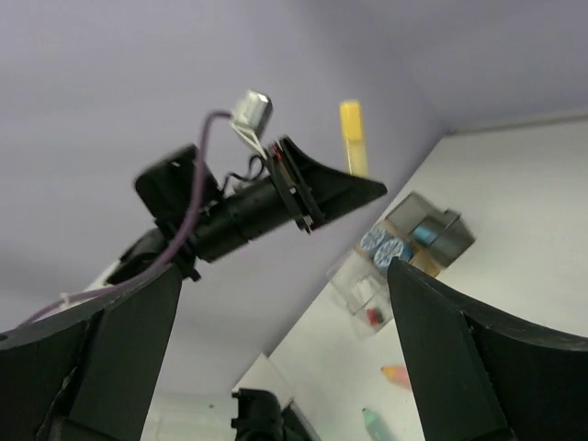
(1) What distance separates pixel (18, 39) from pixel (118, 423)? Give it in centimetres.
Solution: I'd say 70.1 cm.
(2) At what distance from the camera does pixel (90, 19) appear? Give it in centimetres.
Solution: The camera is 60.2 cm from pixel (90, 19).
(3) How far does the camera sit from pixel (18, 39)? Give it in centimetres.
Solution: 56.8 cm.
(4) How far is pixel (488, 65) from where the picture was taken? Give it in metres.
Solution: Somewhere near 0.729 m.
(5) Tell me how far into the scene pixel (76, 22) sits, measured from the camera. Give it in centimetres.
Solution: It's about 59.5 cm away.
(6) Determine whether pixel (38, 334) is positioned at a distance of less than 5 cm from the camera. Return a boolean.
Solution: False
